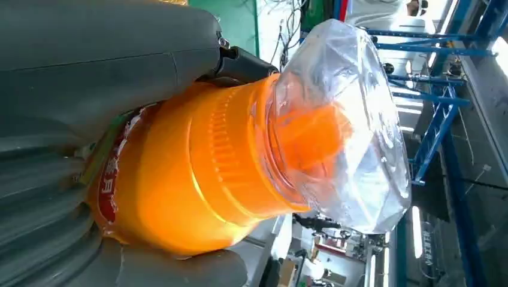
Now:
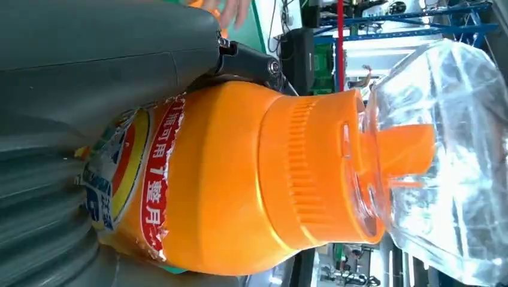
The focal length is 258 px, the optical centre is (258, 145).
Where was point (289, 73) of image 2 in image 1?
hidden
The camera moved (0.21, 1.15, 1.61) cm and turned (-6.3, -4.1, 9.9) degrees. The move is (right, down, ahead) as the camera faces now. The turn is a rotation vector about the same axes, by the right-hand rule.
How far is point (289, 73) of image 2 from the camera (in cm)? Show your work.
Same point in image 1: hidden, so can't triangulate
Estimated depth ~ 104.0 cm
